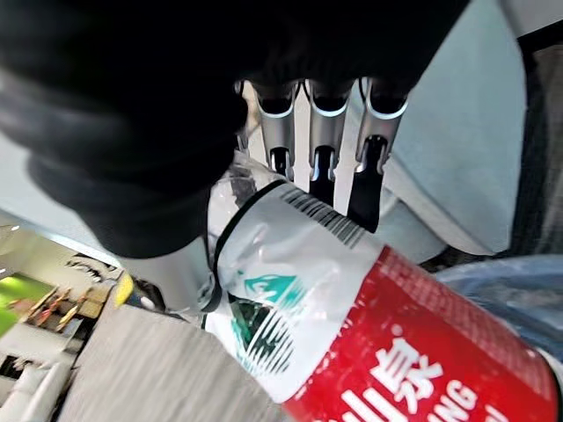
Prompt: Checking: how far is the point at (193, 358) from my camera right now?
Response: Roughly 40.8 inches from the viewpoint.

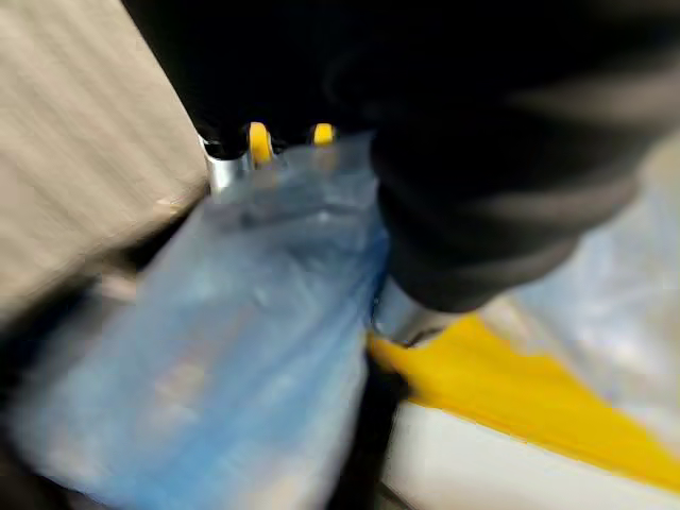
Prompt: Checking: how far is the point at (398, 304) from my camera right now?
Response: Roughly 3.7 inches from the viewpoint.

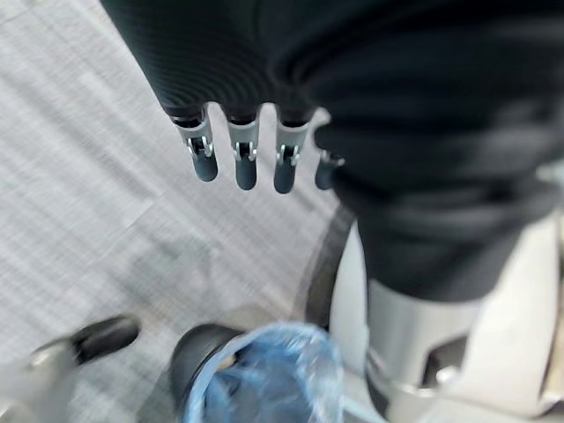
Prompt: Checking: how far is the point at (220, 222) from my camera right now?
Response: Roughly 24.5 inches from the viewpoint.

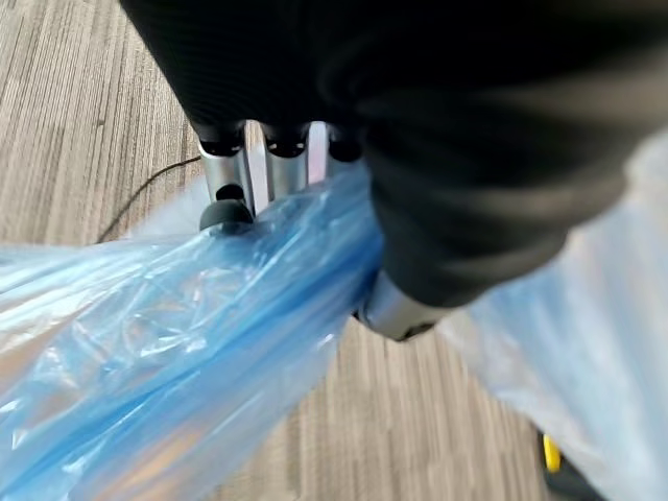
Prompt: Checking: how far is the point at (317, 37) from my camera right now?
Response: Roughly 2.1 inches from the viewpoint.

